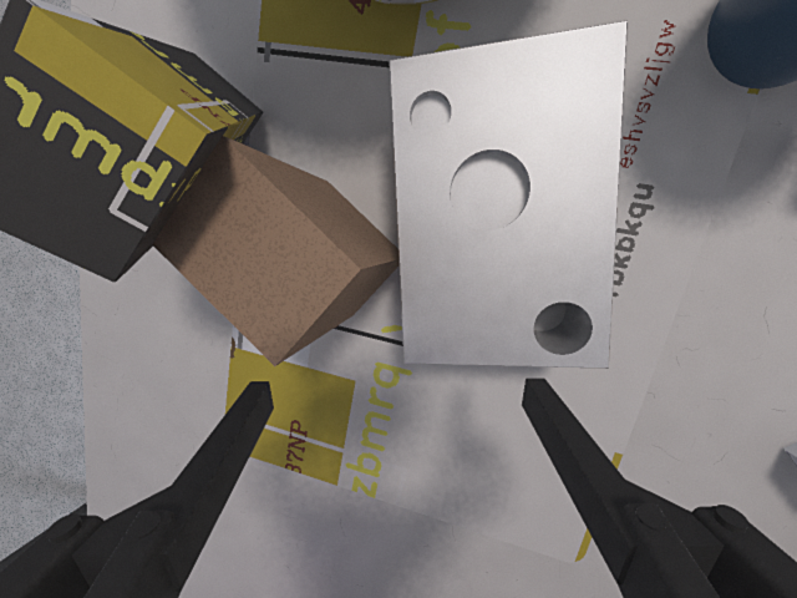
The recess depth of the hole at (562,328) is 0.04 m.
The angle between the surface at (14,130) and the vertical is 57°.
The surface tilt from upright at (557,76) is 90°.
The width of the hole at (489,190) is 0.03 m.
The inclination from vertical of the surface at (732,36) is 6°.
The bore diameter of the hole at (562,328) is 0.02 m.
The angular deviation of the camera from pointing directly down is 15°.
